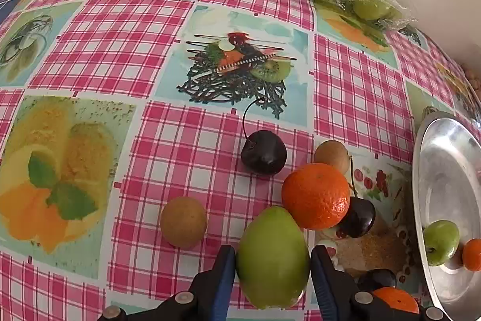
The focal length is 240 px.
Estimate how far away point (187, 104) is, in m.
0.154
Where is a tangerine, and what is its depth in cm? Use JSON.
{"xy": [315, 193], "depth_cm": 13.2}
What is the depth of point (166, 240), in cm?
12.9
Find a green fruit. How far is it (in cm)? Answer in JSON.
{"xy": [272, 256], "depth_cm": 11.2}
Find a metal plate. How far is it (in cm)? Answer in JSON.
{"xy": [456, 188], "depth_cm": 23.3}
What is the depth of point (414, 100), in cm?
24.3
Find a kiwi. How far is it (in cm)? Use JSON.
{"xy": [272, 71], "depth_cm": 18.3}
